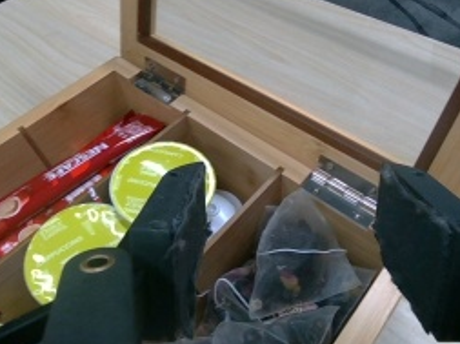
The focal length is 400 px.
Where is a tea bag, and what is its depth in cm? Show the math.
Pixel: (295, 263)
Opposite edges: (277, 208), (306, 302)
Size in pixels = √((306 - 277)² + (302 - 208)²) = 98 px
Actual size ≈ 4.5 cm
Depth = focal length · actual size / size in pixels = 400 · 4.5 / 98 = 18.4 cm
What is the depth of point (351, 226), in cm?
19.1
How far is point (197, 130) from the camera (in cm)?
23.5
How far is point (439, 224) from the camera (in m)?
0.07
